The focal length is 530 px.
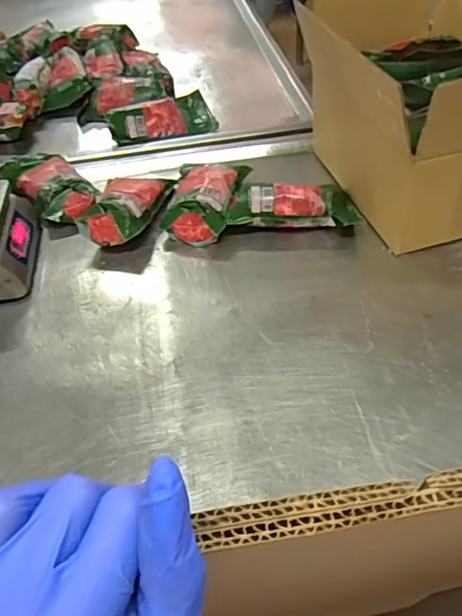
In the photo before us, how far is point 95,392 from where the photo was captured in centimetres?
79.1

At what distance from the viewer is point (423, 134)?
2.582 ft

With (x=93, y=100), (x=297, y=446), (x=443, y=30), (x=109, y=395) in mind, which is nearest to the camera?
(x=297, y=446)

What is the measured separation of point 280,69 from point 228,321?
960 mm

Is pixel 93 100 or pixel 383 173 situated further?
pixel 93 100

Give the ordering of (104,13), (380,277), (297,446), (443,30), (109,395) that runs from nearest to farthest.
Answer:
(297,446) < (109,395) < (380,277) < (443,30) < (104,13)

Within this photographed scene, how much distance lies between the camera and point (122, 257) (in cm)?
100.1

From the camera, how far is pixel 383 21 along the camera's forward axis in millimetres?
1111

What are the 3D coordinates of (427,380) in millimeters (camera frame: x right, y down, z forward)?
(290, 107, 779)

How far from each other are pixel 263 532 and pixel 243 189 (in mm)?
887

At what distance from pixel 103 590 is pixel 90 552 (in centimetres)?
1.1

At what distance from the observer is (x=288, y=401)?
760 mm

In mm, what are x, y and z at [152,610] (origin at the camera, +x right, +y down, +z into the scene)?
(-23, 89, 156)

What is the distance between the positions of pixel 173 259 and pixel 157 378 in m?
0.266

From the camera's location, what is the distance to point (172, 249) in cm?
100.8

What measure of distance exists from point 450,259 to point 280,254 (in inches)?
12.26

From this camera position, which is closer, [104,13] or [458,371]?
[458,371]

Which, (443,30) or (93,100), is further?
(93,100)

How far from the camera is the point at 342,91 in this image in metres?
0.935

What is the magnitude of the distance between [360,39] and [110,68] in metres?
0.713

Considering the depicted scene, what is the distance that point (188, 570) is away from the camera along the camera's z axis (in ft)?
0.509

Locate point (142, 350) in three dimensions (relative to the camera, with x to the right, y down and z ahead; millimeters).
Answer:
(-139, 68, 838)

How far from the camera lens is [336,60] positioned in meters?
0.888
